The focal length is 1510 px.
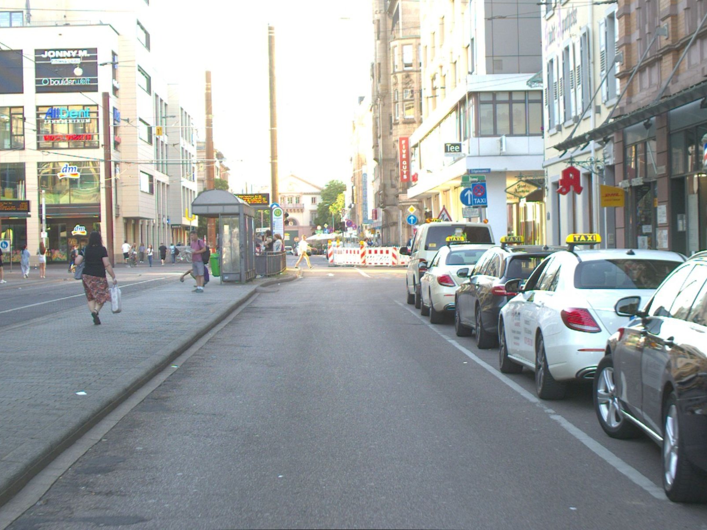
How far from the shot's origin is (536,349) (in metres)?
15.7

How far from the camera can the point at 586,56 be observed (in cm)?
4122

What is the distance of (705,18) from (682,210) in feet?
12.0

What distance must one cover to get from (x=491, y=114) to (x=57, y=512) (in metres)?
53.7

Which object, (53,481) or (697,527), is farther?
(53,481)

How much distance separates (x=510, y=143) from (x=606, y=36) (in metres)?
22.8

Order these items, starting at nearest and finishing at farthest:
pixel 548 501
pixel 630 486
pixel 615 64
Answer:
1. pixel 548 501
2. pixel 630 486
3. pixel 615 64

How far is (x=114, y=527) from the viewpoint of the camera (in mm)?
8231

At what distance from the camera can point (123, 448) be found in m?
11.4

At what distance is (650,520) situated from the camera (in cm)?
852

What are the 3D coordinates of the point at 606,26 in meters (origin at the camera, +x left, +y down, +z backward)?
(-6.42, -6.01, -38.45)

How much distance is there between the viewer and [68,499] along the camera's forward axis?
9211mm

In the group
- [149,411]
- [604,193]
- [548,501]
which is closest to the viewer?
[548,501]

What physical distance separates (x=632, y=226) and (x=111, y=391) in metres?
22.2

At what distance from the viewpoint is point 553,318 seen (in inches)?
575

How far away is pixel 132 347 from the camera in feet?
66.3

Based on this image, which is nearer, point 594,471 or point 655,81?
point 594,471

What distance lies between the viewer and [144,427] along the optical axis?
12.6 metres

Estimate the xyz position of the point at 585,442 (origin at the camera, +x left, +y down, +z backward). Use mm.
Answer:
(-1808, 1371, -11831)

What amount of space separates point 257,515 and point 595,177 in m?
29.3

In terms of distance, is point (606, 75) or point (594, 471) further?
point (606, 75)

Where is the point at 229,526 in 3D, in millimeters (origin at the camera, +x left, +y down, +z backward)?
(669, 1407, -8205)

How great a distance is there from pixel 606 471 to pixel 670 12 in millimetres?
23067
